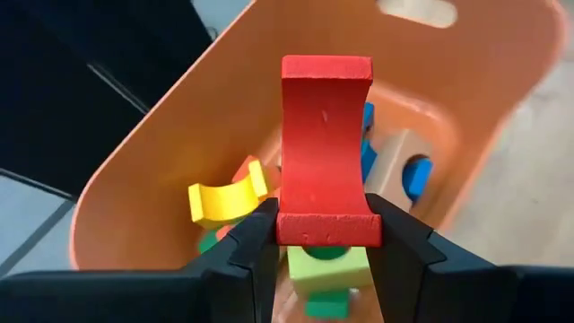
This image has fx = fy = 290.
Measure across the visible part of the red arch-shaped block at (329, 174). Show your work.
Real size ≈ 5.7 cm
Endpoints: (329, 56), (329, 245)
Size in the image = 245 - 56 = 189 px
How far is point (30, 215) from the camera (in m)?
1.337
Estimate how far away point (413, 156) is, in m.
0.224
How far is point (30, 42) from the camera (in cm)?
87.3
